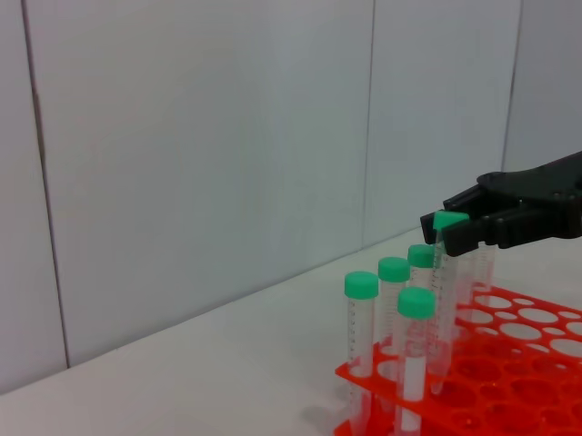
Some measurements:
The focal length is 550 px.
Input: Find the distance between the tube @ x=445, y=272 and the camera. (in centimetres) Roughly is fine.
Output: 36 centimetres
Input: Is the separation between the spot at pixel x=224, y=184 and the camera under 20 centimetres? Reply YES or NO.
Output: NO
Input: From this vantage point, how far off is the spot at pixel x=247, y=137? (in centimetres) Roughly is fine.
Output: 54 centimetres
Input: farther from camera: the spot at pixel x=272, y=225 than the spot at pixel x=347, y=217? Reply YES or NO.
Output: NO
